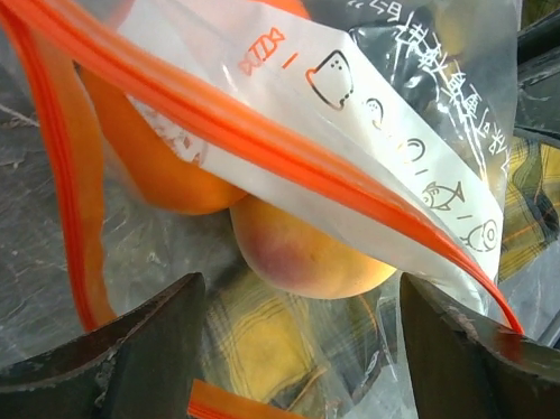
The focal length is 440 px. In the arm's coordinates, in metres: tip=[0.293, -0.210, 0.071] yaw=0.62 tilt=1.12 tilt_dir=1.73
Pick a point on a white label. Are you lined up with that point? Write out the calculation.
White label: at (314, 58)
Spot straight below the gripper: (271, 279)
Offset right in the image ≈ -0.020 m, ignoring height (the point only appears right of the landing spot because of the viewpoint)
Offset up in the image ≈ 0.063 m
Image right, in the arm's axes = (cos(yaw), sin(yaw)) = (cos(0.62), sin(0.62)) = (0.814, 0.581)
Image up, in the arm's axes = (-sin(yaw), cos(yaw)) = (-0.581, 0.814)
Move = offset right · image right + offset up · image up = -0.020 · (0.814, 0.581) + 0.063 · (-0.581, 0.814) = (-0.053, 0.040) m
New position = tip + move = (0.293, -0.210) + (-0.053, 0.040) = (0.240, -0.170) m
Distance to move = √((-0.053)² + 0.040²) = 0.066 m
Lined up (within 0.02 m)? 0.066 ≥ 0.02, so no
